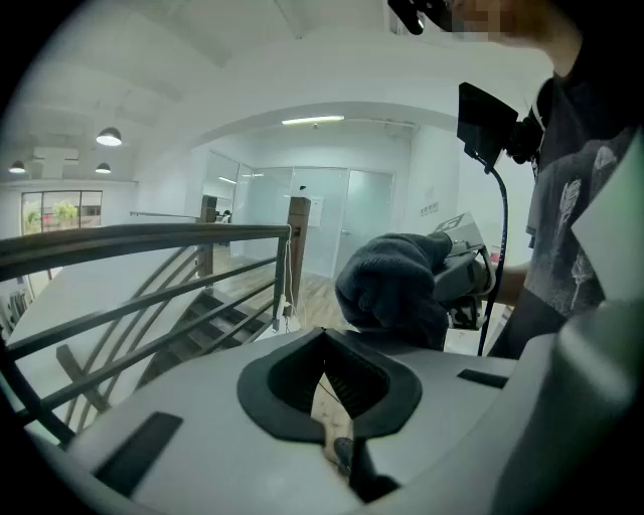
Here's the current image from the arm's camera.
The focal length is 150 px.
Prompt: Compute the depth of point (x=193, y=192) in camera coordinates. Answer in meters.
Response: 2.17 m

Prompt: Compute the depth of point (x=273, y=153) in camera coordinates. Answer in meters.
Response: 3.15 m

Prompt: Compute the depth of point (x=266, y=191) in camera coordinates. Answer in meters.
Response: 3.37 m

